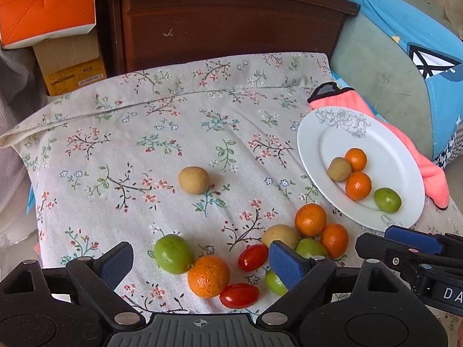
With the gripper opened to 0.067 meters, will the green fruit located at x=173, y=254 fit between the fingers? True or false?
True.
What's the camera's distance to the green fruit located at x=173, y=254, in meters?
About 0.180 meters.
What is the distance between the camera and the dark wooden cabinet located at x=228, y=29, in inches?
About 13.3 inches.
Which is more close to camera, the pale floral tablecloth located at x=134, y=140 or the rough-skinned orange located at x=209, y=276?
The rough-skinned orange, by the look of it.
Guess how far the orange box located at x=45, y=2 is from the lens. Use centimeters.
I'd estimate 25.6 centimeters.
